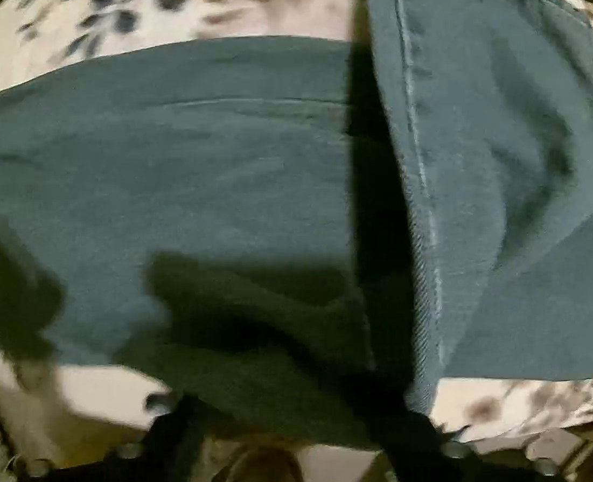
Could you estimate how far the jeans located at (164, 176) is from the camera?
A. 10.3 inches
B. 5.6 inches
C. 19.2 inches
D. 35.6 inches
B
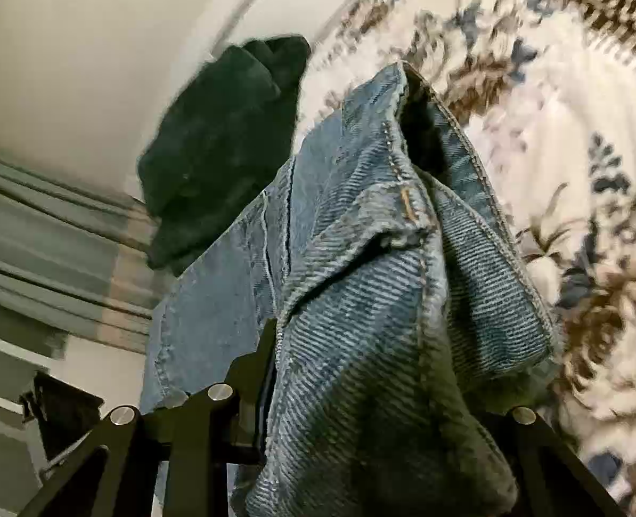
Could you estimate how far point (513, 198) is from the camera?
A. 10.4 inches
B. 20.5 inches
A
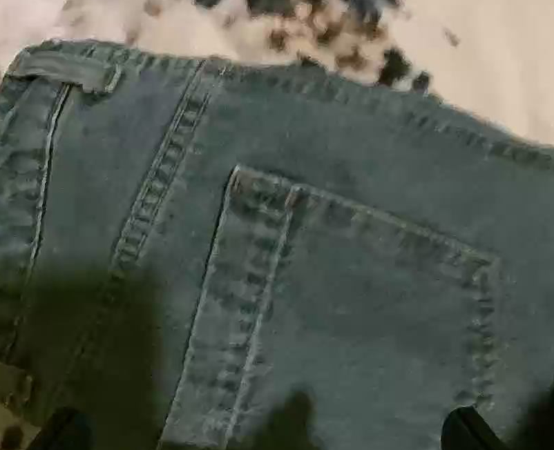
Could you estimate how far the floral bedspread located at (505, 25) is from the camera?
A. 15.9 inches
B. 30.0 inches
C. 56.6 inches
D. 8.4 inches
D
